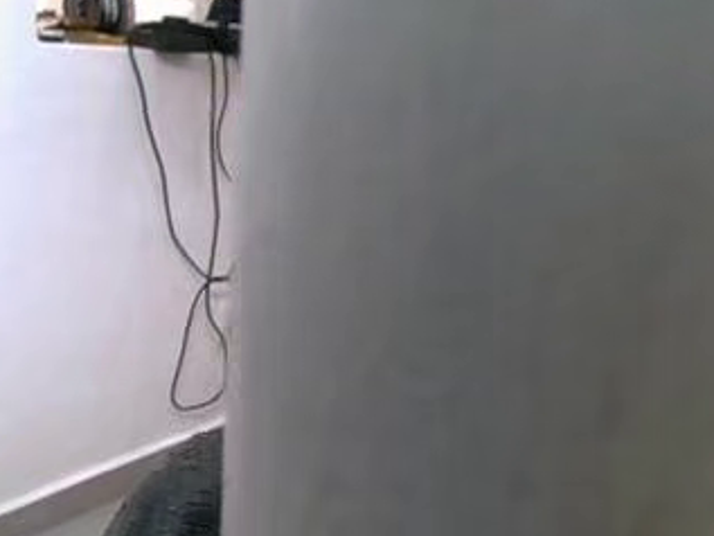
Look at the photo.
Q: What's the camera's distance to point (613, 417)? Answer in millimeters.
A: About 48 millimetres
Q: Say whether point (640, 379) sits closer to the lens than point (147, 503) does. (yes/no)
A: Yes
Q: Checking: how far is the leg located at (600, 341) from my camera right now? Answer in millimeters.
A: About 47 millimetres
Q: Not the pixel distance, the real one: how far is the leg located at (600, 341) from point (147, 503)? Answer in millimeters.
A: About 43 millimetres
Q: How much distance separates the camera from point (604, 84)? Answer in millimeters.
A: About 44 millimetres
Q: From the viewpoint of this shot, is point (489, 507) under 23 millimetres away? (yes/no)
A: No
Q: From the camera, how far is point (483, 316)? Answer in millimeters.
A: About 48 millimetres
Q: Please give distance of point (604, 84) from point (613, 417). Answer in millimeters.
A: About 17 millimetres
